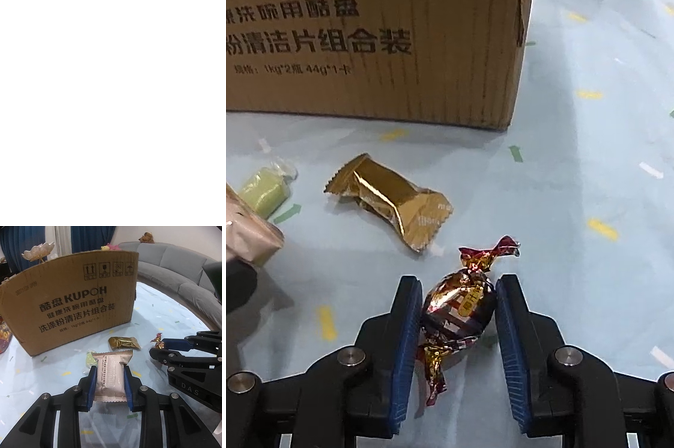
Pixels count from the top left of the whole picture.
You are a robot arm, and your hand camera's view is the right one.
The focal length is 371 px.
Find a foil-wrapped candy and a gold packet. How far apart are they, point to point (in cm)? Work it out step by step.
Foil-wrapped candy: at (462, 302), depth ~ 11.3 cm
Gold packet: at (393, 203), depth ~ 15.2 cm
Difference across the image ~ 4.1 cm
Depth difference = 15.2 - 11.3 = 3.9 cm
Total distance = sqrt(difference across the image**2 + depth difference**2) = sqrt(4.1**2 + 3.9**2) = 5.7 cm
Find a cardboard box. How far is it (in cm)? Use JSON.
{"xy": [333, 14], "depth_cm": 13.9}
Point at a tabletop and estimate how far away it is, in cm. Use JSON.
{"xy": [663, 134], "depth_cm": 19.2}
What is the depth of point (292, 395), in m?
0.068
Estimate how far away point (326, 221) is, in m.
0.160
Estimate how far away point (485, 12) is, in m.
0.133
